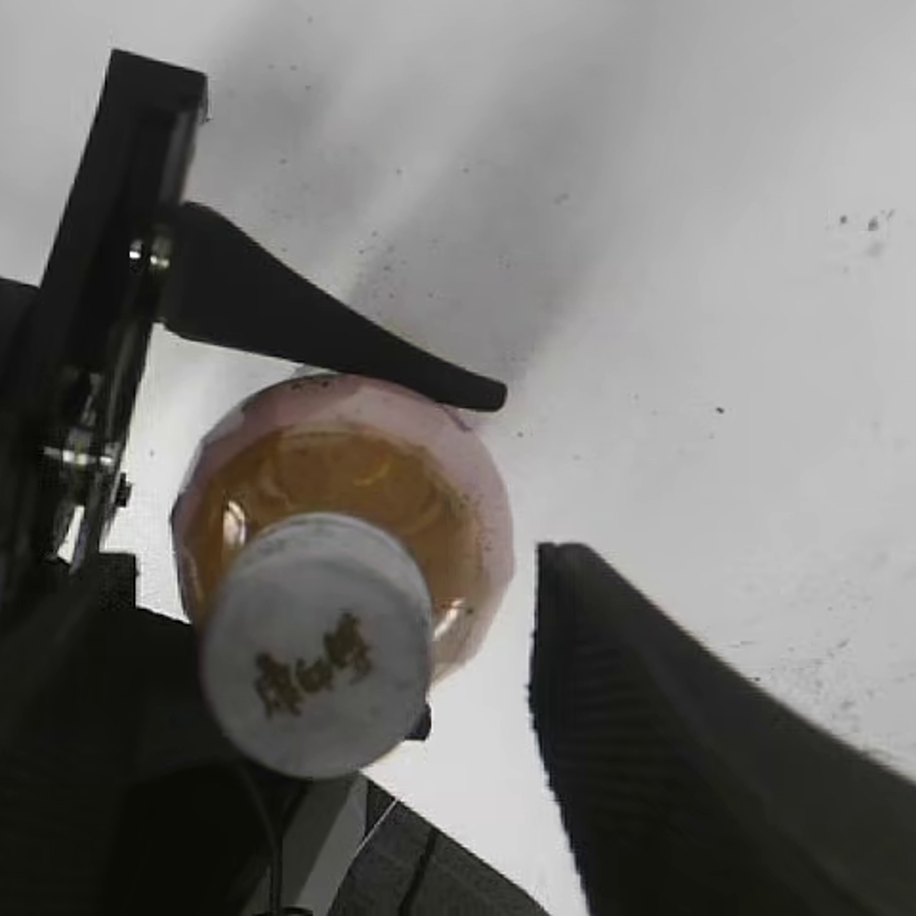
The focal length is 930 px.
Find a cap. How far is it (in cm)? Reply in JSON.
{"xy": [315, 663], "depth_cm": 11.1}
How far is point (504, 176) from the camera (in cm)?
31.5
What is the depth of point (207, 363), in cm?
32.9
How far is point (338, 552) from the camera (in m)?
0.113
